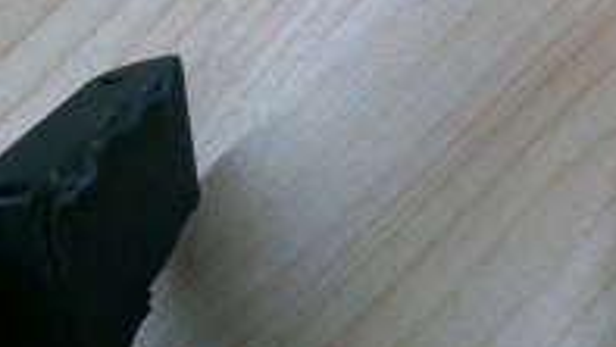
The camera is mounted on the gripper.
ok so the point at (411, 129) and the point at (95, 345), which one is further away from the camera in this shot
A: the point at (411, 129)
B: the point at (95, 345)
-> A
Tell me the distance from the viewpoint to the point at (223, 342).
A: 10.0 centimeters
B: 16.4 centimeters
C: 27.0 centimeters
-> A
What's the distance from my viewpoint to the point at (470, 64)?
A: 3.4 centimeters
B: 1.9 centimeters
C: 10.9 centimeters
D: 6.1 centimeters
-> C
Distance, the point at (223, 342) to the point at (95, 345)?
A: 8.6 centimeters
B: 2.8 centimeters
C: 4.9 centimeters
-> B
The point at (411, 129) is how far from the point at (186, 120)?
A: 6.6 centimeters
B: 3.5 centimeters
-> B
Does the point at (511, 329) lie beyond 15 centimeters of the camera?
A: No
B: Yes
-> A
